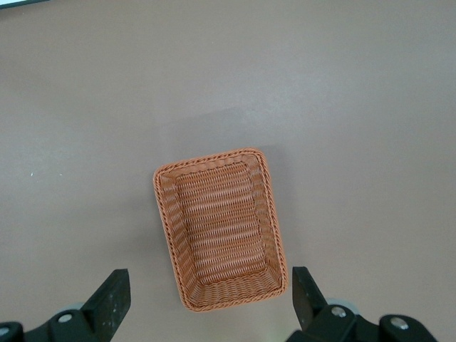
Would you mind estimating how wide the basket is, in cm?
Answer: 24.3 cm
